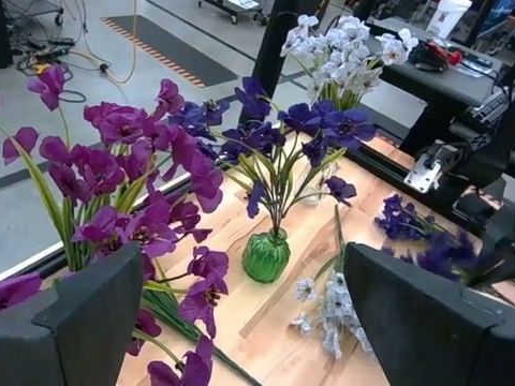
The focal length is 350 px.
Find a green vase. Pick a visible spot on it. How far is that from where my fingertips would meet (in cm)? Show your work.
Where the fingertips would meet: at (246, 256), depth ≈ 11.0 cm
Green vase: at (266, 255), depth ≈ 50.6 cm
Forward = object depth - fingertip depth = 50.6 - 11.0 = 39.6 cm
Right of the fingertips ≈ 6.6 cm
Down from the fingertips ≈ 6.8 cm
Straight-line distance = √(forward² + right² + down²) = √(39.6² + 6.6² + 6.8²) = 40.7 cm
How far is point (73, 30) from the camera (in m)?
3.06
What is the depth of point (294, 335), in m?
0.48
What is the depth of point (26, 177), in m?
1.76
